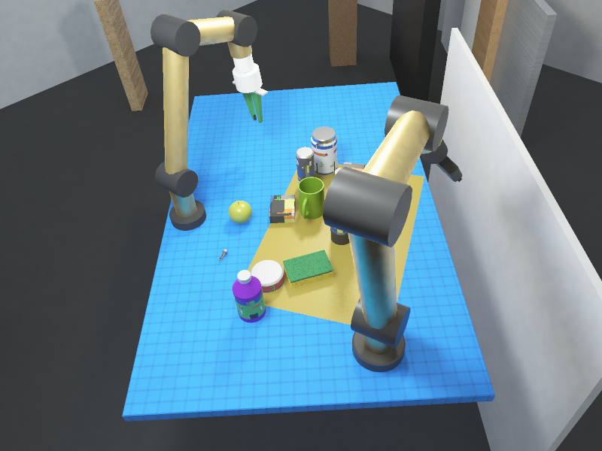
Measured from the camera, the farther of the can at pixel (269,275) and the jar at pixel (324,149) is the jar.
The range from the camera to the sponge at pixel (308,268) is 1.28 metres.
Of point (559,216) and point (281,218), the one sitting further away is point (281,218).
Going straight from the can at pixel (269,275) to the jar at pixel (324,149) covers 0.45 metres.
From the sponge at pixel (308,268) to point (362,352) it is 0.27 metres.
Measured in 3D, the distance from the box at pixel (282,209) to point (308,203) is 0.08 metres.
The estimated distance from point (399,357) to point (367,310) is 0.20 metres.
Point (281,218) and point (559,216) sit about 0.70 metres from each other.
